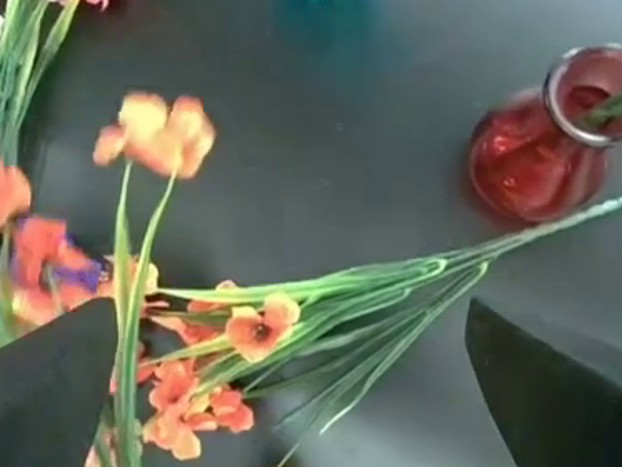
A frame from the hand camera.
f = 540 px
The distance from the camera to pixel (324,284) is 0.31m.
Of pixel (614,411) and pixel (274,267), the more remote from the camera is pixel (274,267).
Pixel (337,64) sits 0.35m from the camera.
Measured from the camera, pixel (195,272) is 0.33m away.
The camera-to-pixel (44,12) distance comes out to 0.35m.
